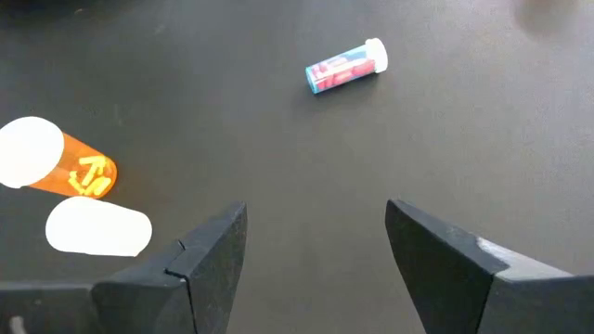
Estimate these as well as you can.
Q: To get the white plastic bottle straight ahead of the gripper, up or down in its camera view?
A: down
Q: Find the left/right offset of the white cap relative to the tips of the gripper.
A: left 0.180 meters
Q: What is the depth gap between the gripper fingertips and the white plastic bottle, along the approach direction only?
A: about 0.060 meters
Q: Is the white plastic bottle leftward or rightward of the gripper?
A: left
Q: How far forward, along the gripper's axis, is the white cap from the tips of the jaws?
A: about 0.084 meters
